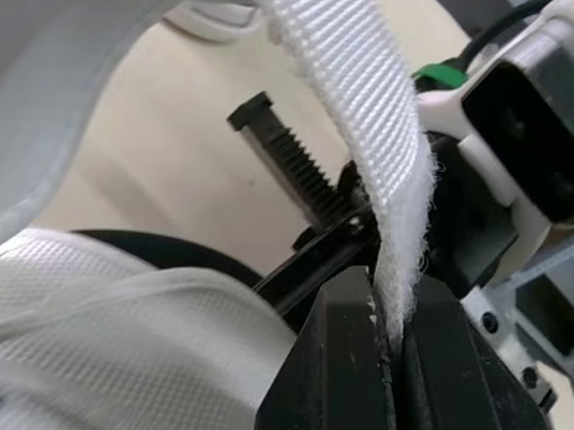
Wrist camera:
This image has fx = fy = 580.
Operator: Could you estimate how far point (162, 84) is from the camera?
Robot: 238 millimeters.
Operator: distance from camera to point (176, 103)?
Robot: 238 millimeters.
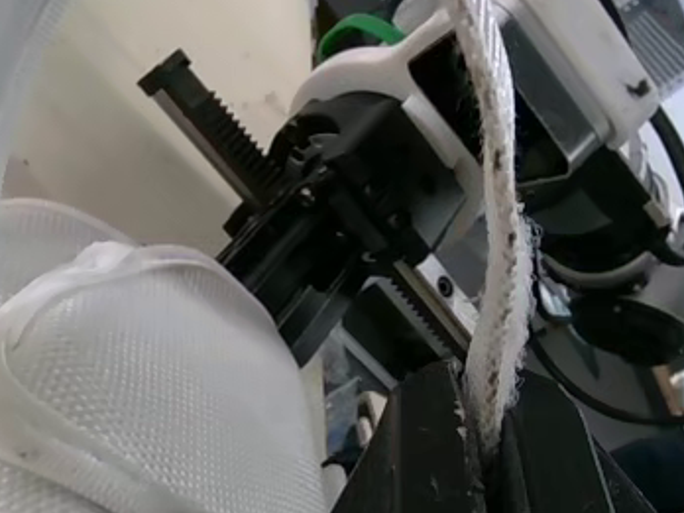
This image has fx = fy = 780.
Operator: Could you estimate how far point (213, 411) is from the camera?
Robot: 107 millimeters.
Operator: distance from camera to point (398, 407)?
Robot: 78 millimeters.
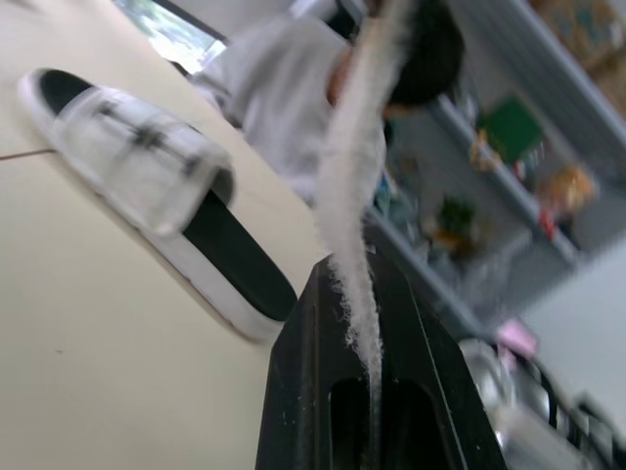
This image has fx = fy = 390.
Operator: Could you estimate how far point (228, 229) is from the camera?
Robot: 315 millimeters.
Operator: distance from camera to point (29, 165)?
Robot: 232 millimeters.
